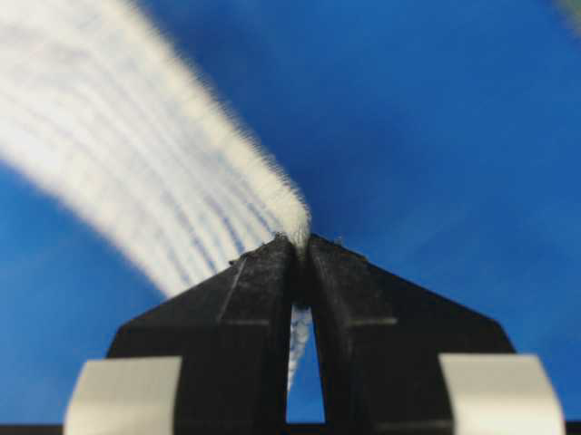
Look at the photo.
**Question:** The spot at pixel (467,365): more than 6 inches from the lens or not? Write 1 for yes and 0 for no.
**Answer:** 0

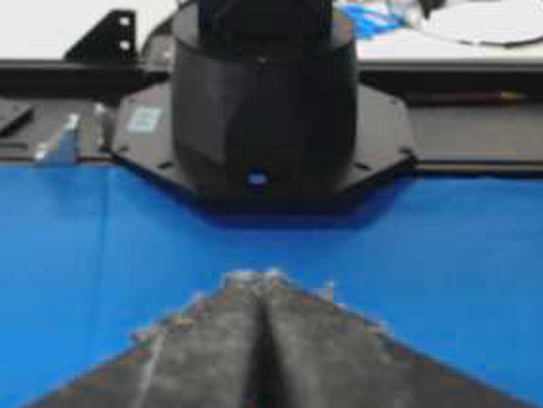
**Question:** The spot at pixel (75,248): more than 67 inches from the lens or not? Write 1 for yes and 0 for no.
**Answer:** 0

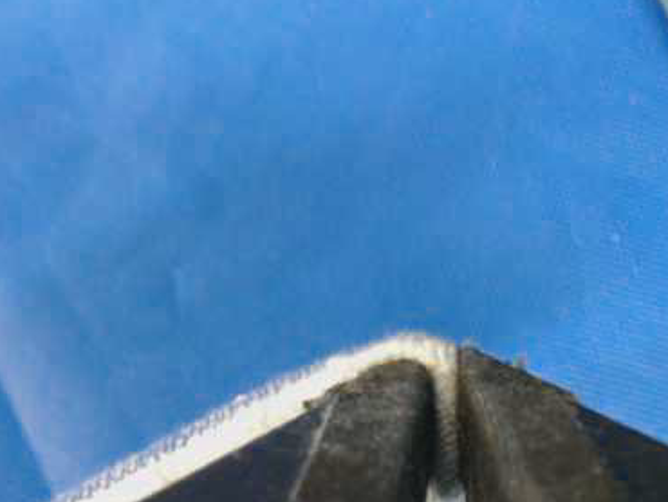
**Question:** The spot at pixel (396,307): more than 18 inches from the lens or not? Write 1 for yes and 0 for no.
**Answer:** 0

